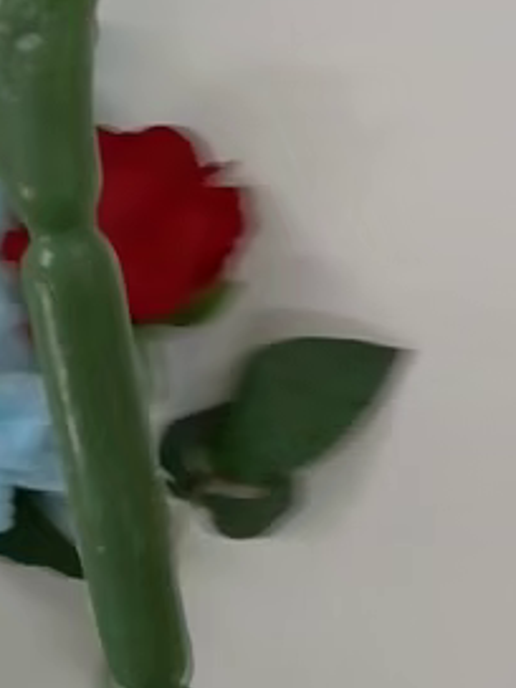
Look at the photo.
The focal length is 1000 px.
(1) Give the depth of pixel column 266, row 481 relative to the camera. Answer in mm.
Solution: Around 334 mm.
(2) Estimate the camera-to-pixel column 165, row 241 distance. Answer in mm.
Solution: Pixel column 165, row 241 sits about 307 mm away.
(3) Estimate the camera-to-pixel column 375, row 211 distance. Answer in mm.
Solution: I'd say 339 mm.
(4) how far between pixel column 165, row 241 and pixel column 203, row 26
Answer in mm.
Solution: approx 97 mm
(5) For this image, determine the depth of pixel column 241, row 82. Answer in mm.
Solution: Maybe 355 mm.
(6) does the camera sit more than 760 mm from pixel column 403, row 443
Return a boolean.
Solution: false
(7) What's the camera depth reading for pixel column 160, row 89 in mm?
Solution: Approximately 368 mm.
